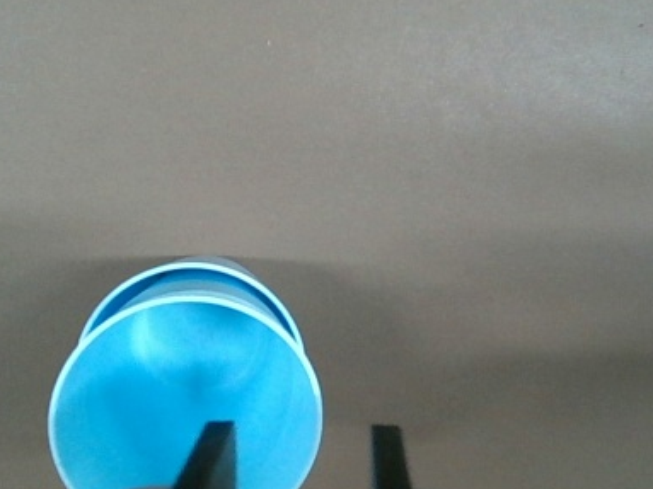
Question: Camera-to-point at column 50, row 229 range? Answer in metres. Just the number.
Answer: 0.290

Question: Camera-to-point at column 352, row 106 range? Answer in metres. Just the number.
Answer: 0.297

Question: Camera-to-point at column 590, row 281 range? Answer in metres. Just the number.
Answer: 0.322

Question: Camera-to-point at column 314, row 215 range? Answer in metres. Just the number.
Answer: 0.302

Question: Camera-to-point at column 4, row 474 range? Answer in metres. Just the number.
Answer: 0.302

